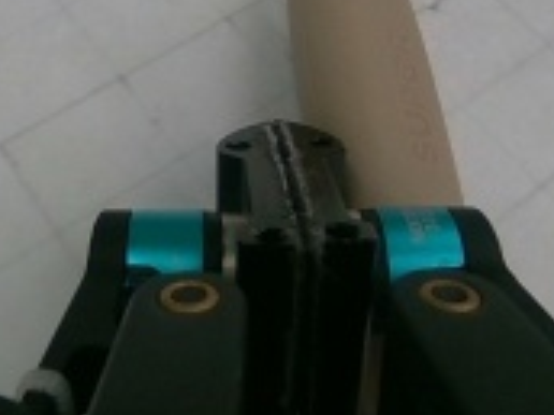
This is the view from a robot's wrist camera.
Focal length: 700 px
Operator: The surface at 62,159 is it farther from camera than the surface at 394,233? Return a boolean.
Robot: true
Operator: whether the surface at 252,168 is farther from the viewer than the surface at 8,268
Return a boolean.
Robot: false
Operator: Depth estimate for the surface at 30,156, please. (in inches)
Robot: 4.5 inches
